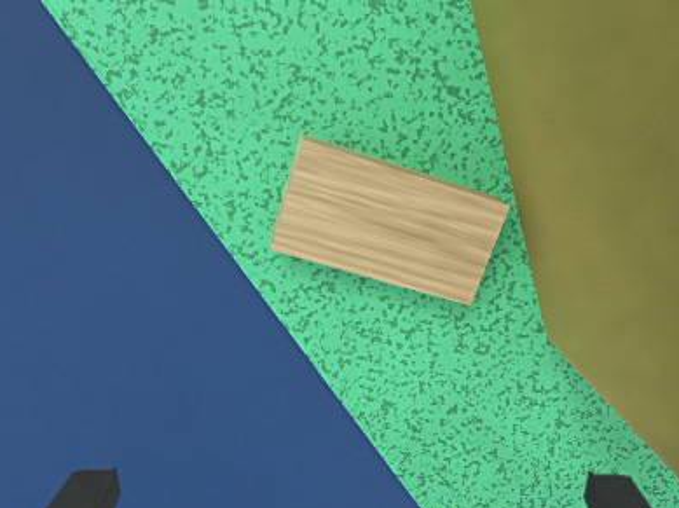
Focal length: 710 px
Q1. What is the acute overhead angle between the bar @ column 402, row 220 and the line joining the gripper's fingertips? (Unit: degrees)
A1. 17

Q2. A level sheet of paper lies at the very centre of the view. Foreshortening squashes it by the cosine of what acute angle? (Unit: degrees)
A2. 17

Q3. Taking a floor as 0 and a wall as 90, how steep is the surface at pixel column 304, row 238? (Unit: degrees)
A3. 0

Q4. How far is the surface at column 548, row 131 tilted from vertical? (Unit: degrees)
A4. 0

